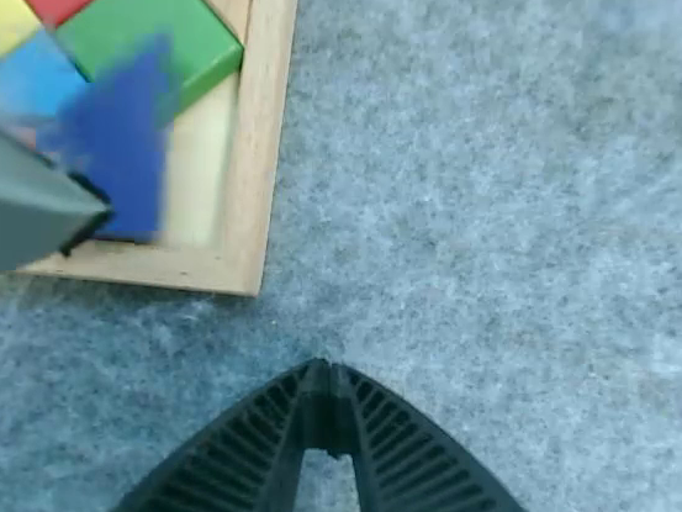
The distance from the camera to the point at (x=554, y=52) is 14.4 cm.
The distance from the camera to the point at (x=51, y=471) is 13.6 cm.
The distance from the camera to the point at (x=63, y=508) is 13.5 cm.
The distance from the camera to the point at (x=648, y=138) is 13.8 cm.
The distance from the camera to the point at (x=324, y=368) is 11.5 cm.
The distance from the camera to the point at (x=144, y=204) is 13.1 cm.
